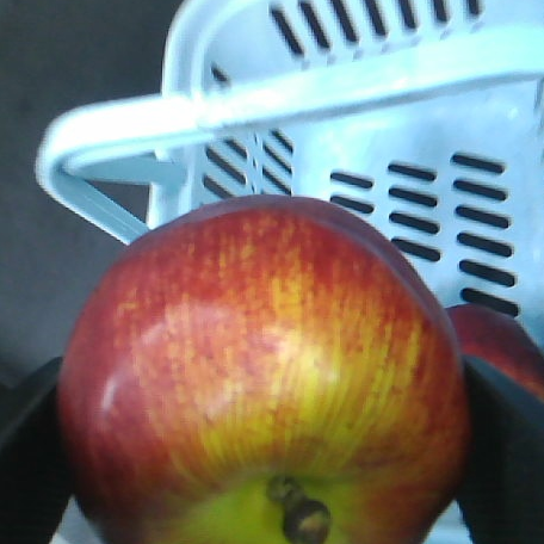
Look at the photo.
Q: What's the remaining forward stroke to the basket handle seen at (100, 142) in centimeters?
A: 8.0 cm.
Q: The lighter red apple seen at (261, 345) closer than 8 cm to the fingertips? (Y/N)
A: Y.
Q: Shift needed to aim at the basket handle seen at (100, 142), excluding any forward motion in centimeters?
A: Left: 4.9 cm, up: 3.8 cm.
